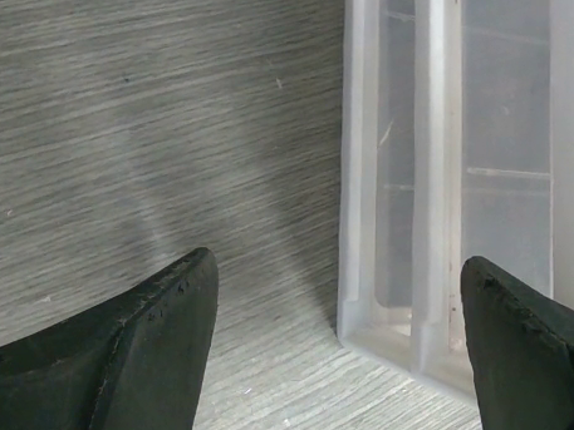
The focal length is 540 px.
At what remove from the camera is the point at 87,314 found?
102 millimetres

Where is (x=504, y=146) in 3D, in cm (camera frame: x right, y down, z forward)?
(11.0, -3.5, 26.4)

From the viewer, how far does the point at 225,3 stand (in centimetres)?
23.4

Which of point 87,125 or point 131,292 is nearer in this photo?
point 131,292

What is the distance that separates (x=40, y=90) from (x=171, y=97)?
4.7cm

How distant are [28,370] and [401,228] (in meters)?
0.190

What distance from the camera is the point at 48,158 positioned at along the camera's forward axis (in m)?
0.212

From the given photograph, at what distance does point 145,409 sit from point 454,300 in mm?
94

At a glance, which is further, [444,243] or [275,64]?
[275,64]

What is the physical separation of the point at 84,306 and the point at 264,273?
0.070m

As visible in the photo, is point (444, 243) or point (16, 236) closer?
point (444, 243)

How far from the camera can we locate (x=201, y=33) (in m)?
0.231

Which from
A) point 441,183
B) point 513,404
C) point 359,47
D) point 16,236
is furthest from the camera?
point 359,47

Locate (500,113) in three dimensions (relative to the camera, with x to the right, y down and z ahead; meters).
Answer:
(0.108, -0.051, 0.264)

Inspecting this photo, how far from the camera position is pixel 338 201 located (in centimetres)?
24.6

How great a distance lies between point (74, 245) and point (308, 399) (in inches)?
4.54

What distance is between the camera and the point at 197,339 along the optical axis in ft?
0.437

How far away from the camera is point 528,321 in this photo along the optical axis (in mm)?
92

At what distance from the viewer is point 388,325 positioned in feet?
0.758

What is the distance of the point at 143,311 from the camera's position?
0.101 m

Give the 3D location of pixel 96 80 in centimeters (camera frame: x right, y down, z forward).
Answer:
(-7.3, -5.2, 21.8)

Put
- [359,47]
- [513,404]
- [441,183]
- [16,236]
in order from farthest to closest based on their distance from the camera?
[359,47] → [16,236] → [441,183] → [513,404]

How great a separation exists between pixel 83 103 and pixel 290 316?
0.120 metres
